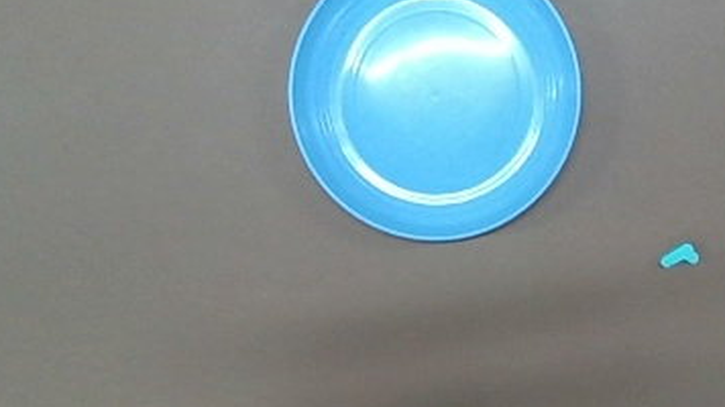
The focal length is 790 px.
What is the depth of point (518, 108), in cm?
54.8
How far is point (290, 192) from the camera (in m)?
0.56
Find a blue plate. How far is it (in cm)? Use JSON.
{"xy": [432, 68], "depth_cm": 54.5}
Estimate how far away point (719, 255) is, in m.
0.57
